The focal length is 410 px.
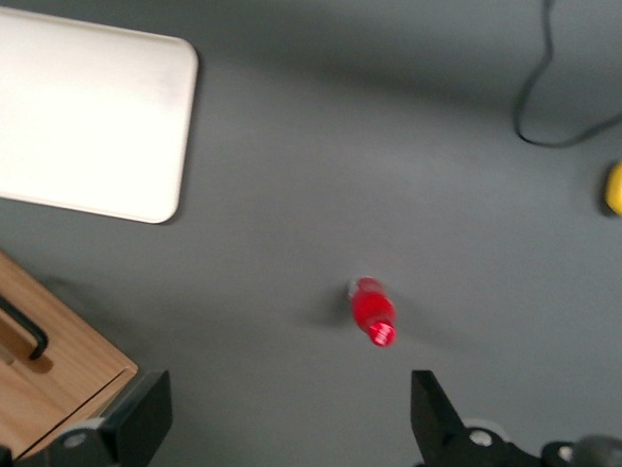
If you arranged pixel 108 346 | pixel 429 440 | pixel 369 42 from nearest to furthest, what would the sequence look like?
1. pixel 429 440
2. pixel 369 42
3. pixel 108 346

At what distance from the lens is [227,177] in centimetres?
60.6

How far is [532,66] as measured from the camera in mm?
582

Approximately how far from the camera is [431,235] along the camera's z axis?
0.61 m

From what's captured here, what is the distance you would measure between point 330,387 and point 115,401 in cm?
33.0

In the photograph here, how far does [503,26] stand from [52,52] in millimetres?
650

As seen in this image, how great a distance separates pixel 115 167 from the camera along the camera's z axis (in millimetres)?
607

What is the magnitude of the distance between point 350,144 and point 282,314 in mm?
275

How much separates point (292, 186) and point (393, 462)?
1.538 ft

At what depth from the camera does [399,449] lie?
0.65 meters

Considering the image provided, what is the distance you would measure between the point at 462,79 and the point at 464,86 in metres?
0.01

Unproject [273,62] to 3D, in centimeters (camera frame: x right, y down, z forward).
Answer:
(-5.4, -24.6, 58.8)

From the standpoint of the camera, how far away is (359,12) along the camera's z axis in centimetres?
57.9

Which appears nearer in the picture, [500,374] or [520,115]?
[520,115]

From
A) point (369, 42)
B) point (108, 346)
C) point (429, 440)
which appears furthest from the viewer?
point (108, 346)

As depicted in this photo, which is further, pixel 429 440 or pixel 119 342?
pixel 119 342

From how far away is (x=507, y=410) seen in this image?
0.64 meters

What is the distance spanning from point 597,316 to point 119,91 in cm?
79.2

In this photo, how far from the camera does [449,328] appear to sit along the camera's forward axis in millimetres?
624

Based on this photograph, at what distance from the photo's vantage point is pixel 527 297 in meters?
0.62

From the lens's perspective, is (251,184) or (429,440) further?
(251,184)

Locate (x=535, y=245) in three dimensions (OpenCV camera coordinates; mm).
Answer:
(336, 18, 608)

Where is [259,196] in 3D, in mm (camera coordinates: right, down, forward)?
(-76, -54, 608)
